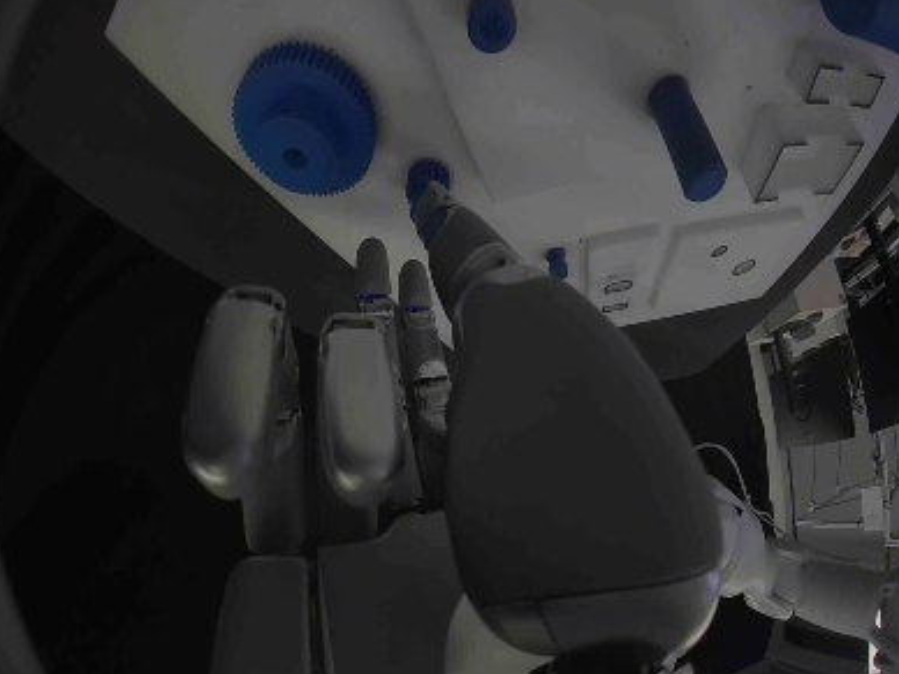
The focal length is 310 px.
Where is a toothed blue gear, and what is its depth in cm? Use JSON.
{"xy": [295, 112], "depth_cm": 9.1}
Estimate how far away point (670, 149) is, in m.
0.09
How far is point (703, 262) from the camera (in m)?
0.21
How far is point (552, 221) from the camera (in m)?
0.18
